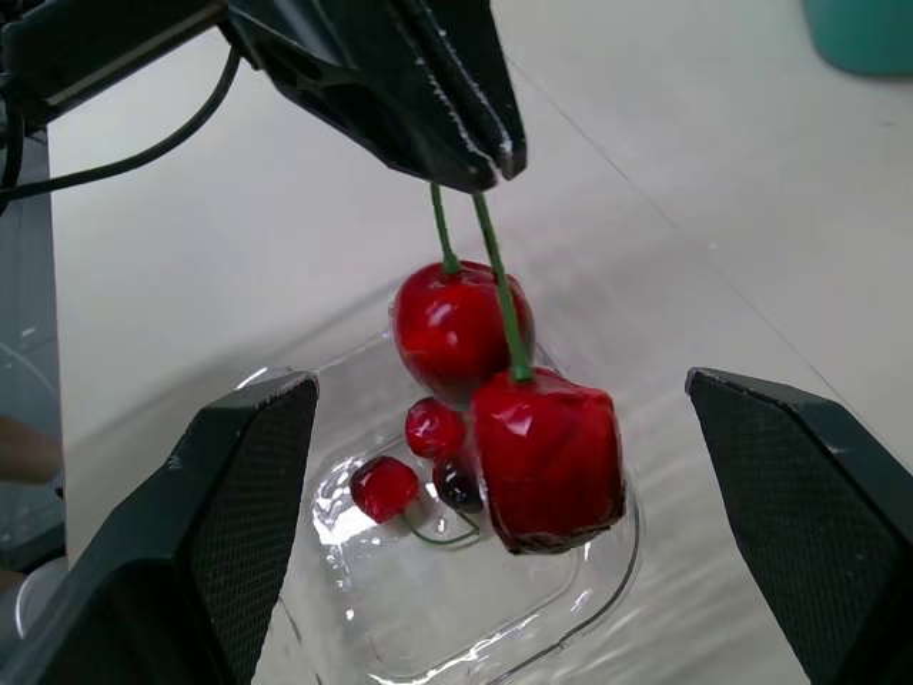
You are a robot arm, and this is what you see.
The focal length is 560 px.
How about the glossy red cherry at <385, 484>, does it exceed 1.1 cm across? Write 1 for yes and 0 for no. 1
